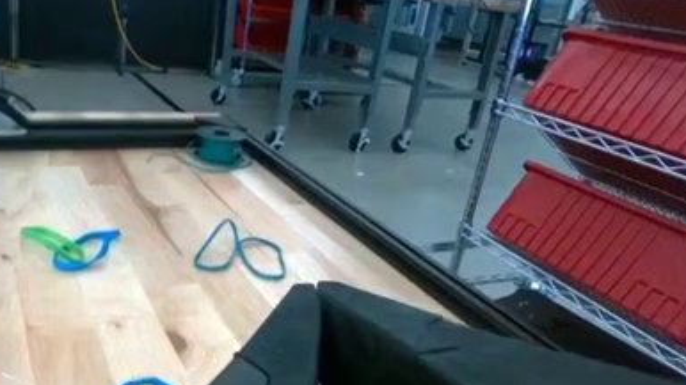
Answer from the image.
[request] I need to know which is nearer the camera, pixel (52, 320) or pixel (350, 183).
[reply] Pixel (52, 320).
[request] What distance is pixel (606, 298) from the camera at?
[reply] 129.1 cm.
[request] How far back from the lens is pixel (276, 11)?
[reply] 454.8 cm.
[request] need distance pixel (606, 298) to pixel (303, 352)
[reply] 135.0 cm.
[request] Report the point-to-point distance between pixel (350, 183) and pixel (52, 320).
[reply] 262.5 cm.
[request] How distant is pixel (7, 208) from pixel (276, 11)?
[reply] 430.5 cm.
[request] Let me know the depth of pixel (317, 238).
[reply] 56.4 cm.
